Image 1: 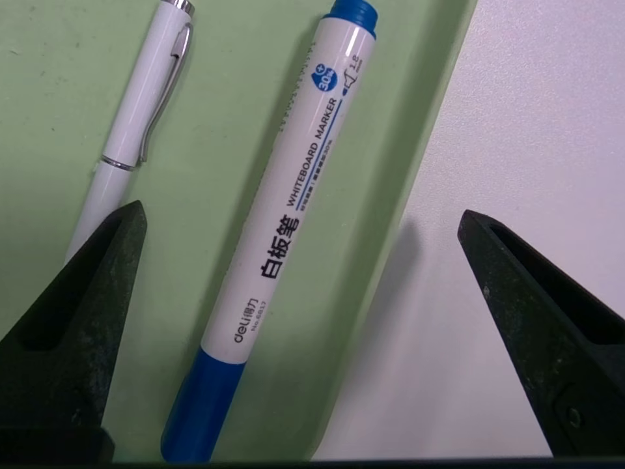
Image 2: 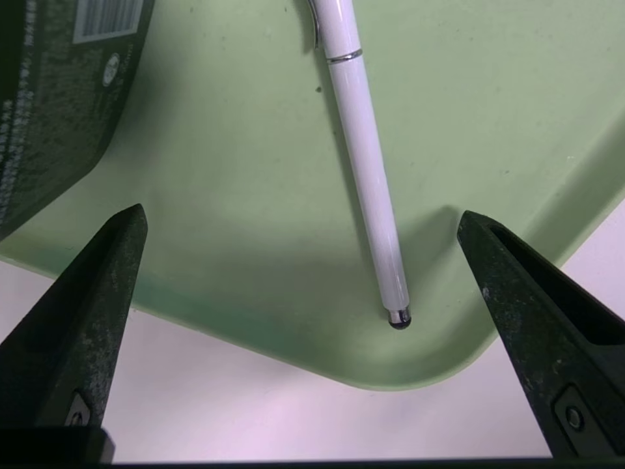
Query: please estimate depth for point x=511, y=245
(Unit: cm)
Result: About 10.7 centimeters.
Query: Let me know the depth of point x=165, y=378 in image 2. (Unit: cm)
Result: About 17.3 centimeters.
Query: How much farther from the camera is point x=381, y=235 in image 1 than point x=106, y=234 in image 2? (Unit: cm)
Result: 3.1 centimeters.
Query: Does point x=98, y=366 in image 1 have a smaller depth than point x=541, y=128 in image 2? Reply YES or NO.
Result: YES.
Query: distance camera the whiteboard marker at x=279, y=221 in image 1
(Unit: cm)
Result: About 11.5 centimeters.
